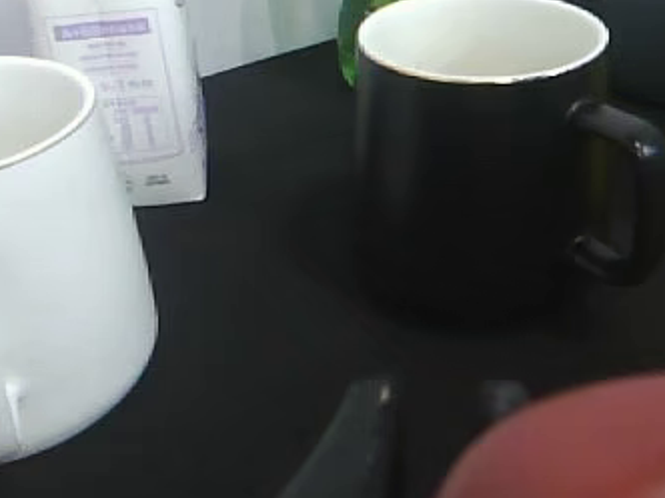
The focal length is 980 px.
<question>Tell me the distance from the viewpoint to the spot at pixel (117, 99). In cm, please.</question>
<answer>Close to 36.9 cm.</answer>
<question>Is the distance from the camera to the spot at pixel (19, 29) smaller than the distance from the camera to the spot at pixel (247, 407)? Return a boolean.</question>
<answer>false</answer>
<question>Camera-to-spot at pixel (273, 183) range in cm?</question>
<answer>Close to 40.4 cm.</answer>
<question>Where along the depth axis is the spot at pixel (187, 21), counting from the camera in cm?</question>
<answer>I'd estimate 37.7 cm.</answer>
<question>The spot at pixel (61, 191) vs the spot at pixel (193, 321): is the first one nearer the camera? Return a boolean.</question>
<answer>true</answer>
